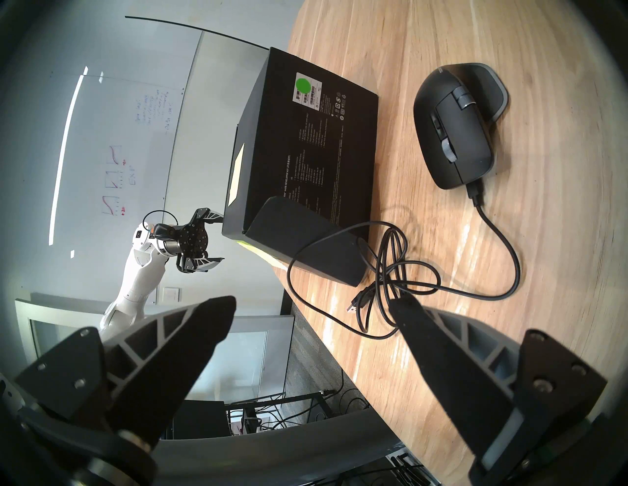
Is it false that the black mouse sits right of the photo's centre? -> no
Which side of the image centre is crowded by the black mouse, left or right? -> right
